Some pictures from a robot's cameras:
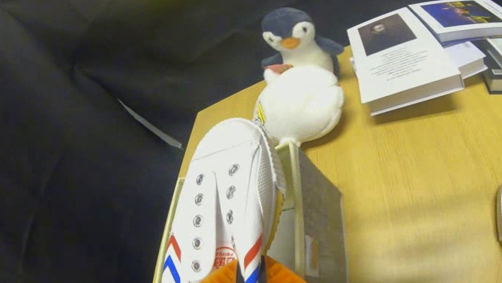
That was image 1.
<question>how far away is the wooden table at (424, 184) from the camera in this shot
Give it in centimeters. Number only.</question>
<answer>28.0</answer>
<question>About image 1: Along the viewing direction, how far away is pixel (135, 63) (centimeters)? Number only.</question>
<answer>77.7</answer>
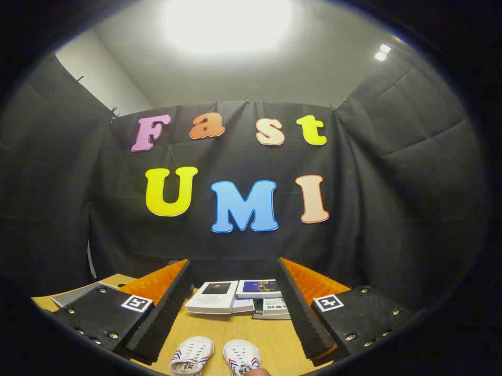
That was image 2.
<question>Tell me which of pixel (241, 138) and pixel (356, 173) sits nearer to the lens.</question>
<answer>pixel (356, 173)</answer>
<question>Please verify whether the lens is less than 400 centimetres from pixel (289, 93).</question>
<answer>yep</answer>
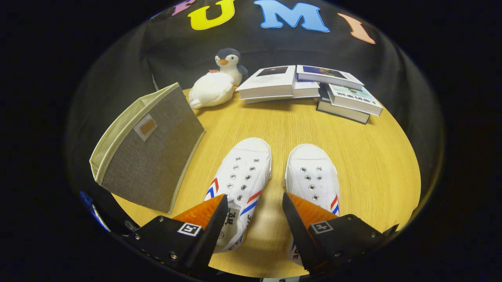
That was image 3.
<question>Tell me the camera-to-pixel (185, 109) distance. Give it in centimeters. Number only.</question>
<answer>24.7</answer>
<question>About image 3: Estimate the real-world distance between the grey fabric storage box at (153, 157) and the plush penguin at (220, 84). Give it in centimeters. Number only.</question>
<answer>32.0</answer>
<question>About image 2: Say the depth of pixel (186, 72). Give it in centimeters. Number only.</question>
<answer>178.2</answer>
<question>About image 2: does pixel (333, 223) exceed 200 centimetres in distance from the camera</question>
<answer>nope</answer>
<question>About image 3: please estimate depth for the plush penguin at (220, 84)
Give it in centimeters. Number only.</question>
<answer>36.2</answer>
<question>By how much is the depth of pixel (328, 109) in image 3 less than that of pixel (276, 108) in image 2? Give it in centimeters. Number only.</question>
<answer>81.7</answer>
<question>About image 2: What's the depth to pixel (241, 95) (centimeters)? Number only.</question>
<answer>227.5</answer>
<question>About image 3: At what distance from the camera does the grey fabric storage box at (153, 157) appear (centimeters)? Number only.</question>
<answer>17.6</answer>
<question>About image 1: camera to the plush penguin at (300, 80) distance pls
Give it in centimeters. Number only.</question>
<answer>40.3</answer>
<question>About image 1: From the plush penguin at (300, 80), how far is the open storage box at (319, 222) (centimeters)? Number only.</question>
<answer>27.6</answer>
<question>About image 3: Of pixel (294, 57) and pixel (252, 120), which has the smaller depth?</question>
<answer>pixel (252, 120)</answer>
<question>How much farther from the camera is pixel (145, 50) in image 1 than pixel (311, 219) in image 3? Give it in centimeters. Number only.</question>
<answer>64.7</answer>
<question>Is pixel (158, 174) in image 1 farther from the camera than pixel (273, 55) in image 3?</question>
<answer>yep</answer>
